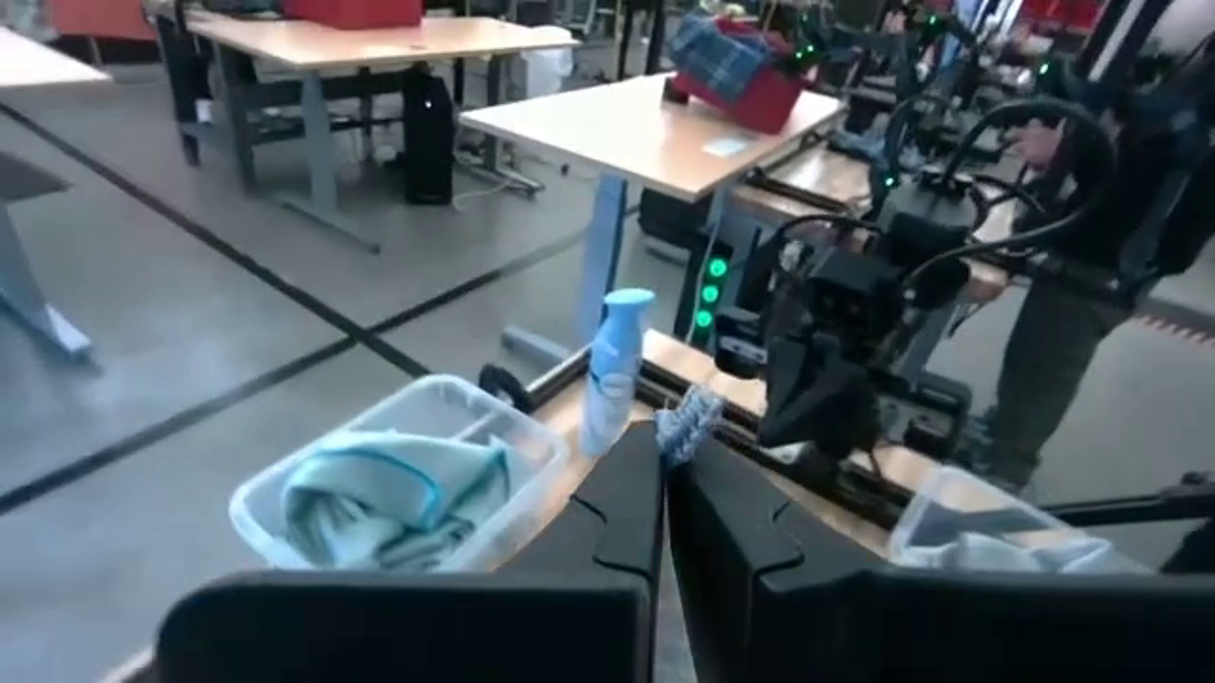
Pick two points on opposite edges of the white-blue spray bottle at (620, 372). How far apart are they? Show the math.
Actual size ≈ 5.6 cm
Edges: (591, 367), (637, 376)
Size in pixels = √((637 - 591)² + (376 - 367)²) = 47 px
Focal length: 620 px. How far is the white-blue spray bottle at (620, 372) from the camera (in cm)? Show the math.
Distance from the camera = focal length × actual size / size in pixels = 620 × 5.6 / 47 = 73.9 cm
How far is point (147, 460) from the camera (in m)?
1.818
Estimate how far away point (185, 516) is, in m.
1.673
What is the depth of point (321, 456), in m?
0.531
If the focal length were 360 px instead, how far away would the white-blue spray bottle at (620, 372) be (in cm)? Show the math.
Distance from the camera = focal length × actual size / size in pixels = 360 × 5.6 / 47 = 42.9 cm
